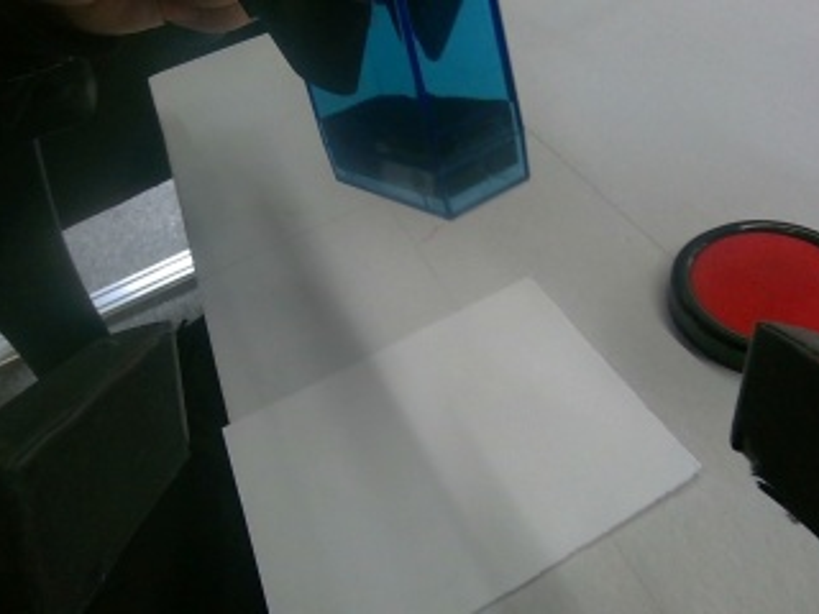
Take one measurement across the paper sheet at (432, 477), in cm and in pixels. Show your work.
Actual size ≈ 14.3 cm
Opposite edges: (259, 564), (622, 384)
Size in the image = √((622 - 259)² + (564 - 384)²) = 405 px
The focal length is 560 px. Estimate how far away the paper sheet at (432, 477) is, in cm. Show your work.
Depth = focal length · actual size / size in the image = 560 · 14.3 / 405 = 19.8 cm
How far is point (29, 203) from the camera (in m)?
0.36
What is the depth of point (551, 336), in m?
0.22
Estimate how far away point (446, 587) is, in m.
0.17
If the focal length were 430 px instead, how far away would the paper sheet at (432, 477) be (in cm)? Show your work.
Depth = focal length · actual size / size in the image = 430 · 14.3 / 405 = 15.2 cm
